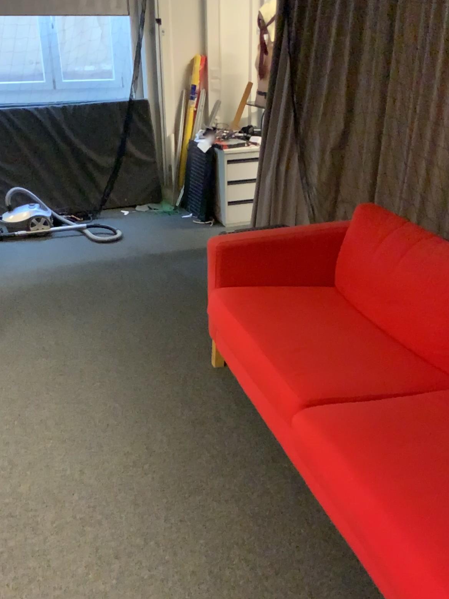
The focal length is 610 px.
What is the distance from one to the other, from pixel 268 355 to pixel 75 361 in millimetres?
1209

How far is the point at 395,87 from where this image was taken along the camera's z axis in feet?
9.80

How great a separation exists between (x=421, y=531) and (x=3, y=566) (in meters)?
1.22

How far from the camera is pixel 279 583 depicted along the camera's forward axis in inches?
68.5

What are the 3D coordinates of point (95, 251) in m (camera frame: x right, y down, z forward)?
(-0.94, -0.34, 4.45)

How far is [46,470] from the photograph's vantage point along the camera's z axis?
2210 mm

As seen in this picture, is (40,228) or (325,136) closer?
(325,136)

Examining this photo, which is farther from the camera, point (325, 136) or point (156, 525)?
point (325, 136)

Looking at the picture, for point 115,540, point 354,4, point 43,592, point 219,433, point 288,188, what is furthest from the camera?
point 288,188

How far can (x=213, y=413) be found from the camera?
2546 millimetres

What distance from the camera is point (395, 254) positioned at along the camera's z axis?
2423 millimetres

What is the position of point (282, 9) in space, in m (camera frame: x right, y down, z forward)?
(0.35, -1.76, 3.75)

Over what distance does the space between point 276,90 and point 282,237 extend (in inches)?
60.8

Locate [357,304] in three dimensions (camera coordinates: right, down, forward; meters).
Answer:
(0.56, 0.02, 2.56)

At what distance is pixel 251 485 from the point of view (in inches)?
83.9

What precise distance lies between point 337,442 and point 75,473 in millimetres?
1018

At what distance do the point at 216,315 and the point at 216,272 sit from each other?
0.22 meters

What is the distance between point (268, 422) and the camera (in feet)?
6.79

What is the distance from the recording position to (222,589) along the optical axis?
1725mm

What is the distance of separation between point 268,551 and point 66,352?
158cm

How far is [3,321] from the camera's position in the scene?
3387 mm

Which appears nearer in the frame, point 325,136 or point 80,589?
point 80,589

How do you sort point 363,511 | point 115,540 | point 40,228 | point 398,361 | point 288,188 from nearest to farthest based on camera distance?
point 363,511
point 115,540
point 398,361
point 288,188
point 40,228
